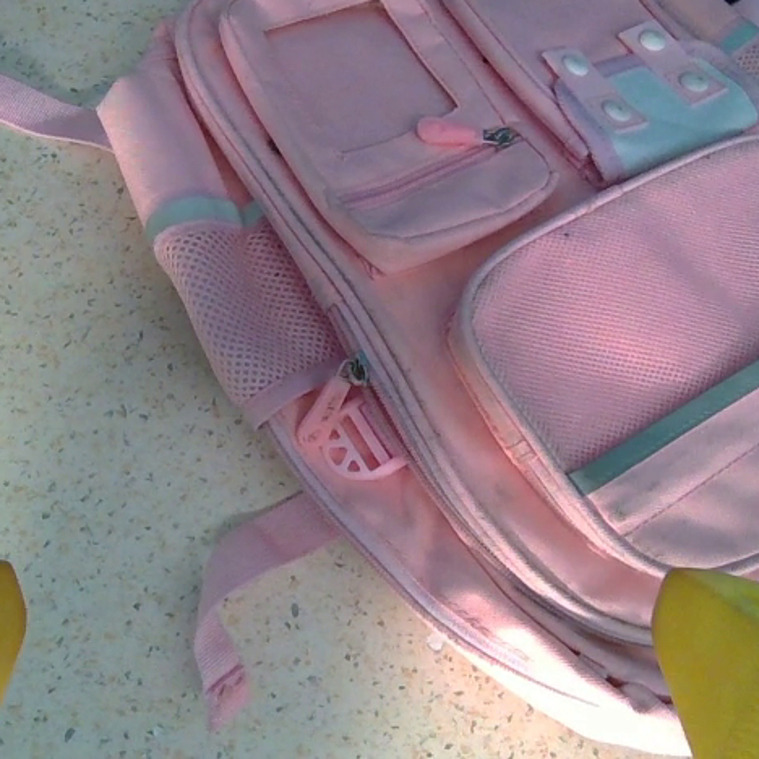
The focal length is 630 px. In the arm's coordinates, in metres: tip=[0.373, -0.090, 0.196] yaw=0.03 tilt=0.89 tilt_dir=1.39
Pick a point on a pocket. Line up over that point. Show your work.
Pocket: pixel (344, 62)
Going straight down, the gripper lands at: (224, 616)
Offset right in the image ~ 0.033 m
Offset up in the image ~ 0.245 m
Image right, in the arm's axes = (cos(yaw), sin(yaw)) = (cos(0.03), sin(0.03)) = (1.000, 0.030)
Image up, in the arm's axes = (-sin(yaw), cos(yaw)) = (-0.030, 1.000)
Move = offset right * image right + offset up * image up = 0.033 * (1.000, 0.030) + 0.245 * (-0.030, 1.000) = (0.026, 0.246) m
New position = tip + move = (0.373, -0.090) + (0.026, 0.246) = (0.399, 0.156) m
Length of the move = sqrt(0.026**2 + 0.246**2) = 0.247 m
Already lined up (within 0.02 m)? 0.247 >= 0.02, so no
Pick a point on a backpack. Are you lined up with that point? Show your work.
Backpack: pixel (498, 240)
Going straight down, the gripper lands at: (224, 616)
Offset right in the image ~ 0.100 m
Offset up in the image ~ 0.151 m
Image right, in the arm's axes = (cos(yaw), sin(yaw)) = (cos(0.03), sin(0.03)) = (1.000, 0.030)
Image up, in the arm's axes = (-sin(yaw), cos(yaw)) = (-0.030, 1.000)
Move = offset right * image right + offset up * image up = 0.100 * (1.000, 0.030) + 0.151 * (-0.030, 1.000) = (0.095, 0.154) m
New position = tip + move = (0.373, -0.090) + (0.095, 0.154) = (0.468, 0.064) m
Length of the move = sqrt(0.095**2 + 0.154**2) = 0.181 m
Lined up (within 0.02 m)? 0.181 >= 0.02, so no
